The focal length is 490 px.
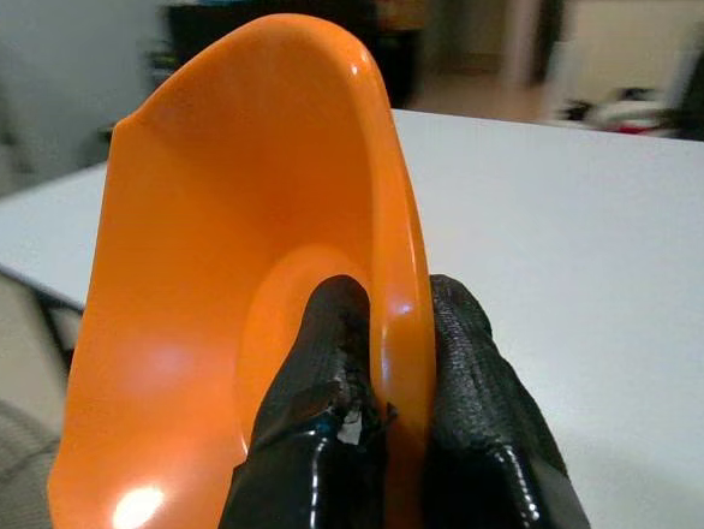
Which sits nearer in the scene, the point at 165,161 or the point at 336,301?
the point at 336,301

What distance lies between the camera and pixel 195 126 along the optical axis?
0.148 metres

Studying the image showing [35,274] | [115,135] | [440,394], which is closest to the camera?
[440,394]

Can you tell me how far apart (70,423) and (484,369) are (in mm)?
166

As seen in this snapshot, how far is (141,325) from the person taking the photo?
0.177m

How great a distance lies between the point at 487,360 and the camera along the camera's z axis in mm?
66

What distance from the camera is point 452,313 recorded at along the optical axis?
7.3 centimetres

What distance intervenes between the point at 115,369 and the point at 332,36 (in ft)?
0.475

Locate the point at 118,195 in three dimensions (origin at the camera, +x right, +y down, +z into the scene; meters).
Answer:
(-0.080, -0.023, 0.165)

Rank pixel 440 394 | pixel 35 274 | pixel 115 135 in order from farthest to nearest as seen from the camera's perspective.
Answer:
1. pixel 35 274
2. pixel 115 135
3. pixel 440 394

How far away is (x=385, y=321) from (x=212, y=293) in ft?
0.406

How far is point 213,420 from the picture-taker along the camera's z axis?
173mm

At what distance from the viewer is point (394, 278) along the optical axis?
0.215 feet

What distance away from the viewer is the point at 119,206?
0.545 feet

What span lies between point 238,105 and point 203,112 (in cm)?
1.6

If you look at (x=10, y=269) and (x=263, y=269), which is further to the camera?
(x=10, y=269)

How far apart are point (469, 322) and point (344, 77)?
0.153 ft

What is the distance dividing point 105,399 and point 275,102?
0.126m

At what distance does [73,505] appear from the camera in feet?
0.542

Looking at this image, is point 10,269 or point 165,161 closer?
point 165,161

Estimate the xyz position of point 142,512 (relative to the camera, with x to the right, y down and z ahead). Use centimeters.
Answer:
(-7.0, 8.3, 16.3)

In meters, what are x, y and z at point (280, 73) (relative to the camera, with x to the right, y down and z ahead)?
(-0.016, -0.043, 0.110)

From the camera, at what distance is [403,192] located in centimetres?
7.0
